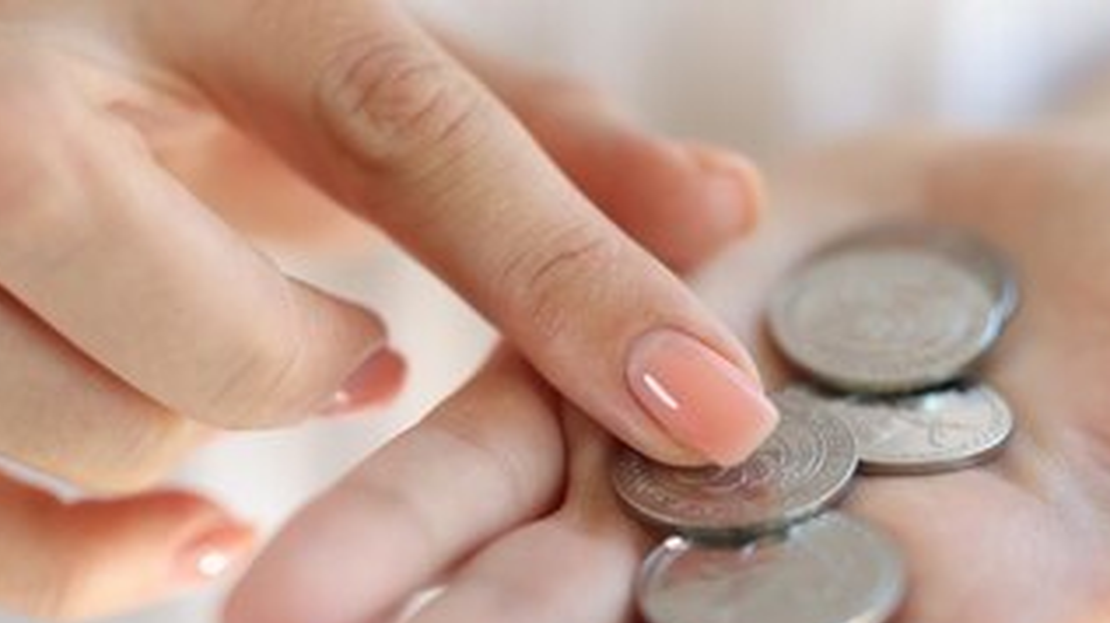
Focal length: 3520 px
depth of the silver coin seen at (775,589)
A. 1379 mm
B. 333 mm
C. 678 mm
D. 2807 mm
B. 333 mm
